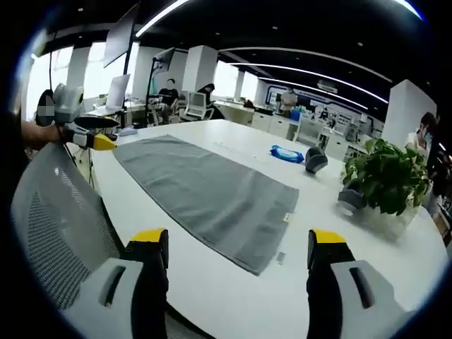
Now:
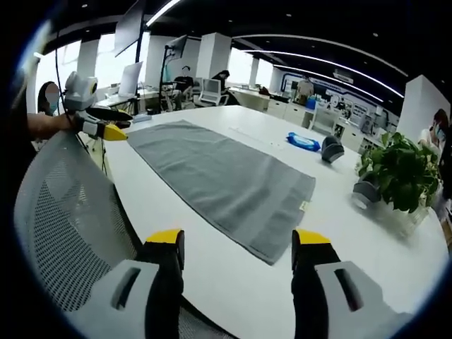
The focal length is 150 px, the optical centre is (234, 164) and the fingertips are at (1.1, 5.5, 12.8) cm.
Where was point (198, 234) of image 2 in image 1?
[183, 246]
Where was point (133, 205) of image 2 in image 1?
[120, 217]
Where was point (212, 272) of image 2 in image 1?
[198, 283]
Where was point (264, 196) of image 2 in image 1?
[248, 209]
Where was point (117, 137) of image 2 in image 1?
[107, 147]
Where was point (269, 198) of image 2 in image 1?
[253, 211]
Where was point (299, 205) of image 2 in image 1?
[282, 217]
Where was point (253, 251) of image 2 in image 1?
[238, 262]
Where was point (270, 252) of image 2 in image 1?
[255, 263]
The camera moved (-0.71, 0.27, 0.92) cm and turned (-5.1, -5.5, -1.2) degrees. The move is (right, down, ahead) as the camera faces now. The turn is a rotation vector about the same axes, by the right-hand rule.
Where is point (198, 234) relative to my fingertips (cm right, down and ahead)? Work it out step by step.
Same point in image 1: (183, 246)
Lens distortion: too large to triangulate
Depth by eye: about 23.7 cm
Right of the camera: about -6.4 cm
Down from the camera: about 12.3 cm
Offset = (right, down, depth) - fingertips = (-6.4, 12.3, 23.7) - (1.1, 5.5, 12.8) = (-7.5, 6.8, 10.9) cm
If I closed now, would that point be between the fingertips? no
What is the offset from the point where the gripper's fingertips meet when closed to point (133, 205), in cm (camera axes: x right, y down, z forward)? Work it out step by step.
Same point in image 1: (120, 217)
Lens distortion: too large to triangulate
Depth by eye: about 25.5 cm
Right of the camera: about -21.2 cm
Down from the camera: about 8.6 cm
Offset = (right, down, depth) - fingertips = (-21.2, 8.6, 25.5) - (1.1, 5.5, 12.8) = (-22.3, 3.1, 12.7) cm
If I closed now, would that point be between the fingertips? no
